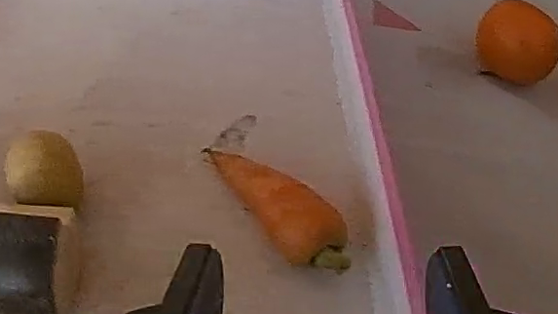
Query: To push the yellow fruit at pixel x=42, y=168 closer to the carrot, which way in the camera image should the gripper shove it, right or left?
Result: Right.
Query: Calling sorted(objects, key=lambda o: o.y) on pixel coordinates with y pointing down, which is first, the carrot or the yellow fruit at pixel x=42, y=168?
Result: The yellow fruit.
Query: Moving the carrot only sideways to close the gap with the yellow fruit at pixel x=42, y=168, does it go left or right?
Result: Left.
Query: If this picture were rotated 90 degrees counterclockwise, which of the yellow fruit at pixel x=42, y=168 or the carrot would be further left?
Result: The yellow fruit.
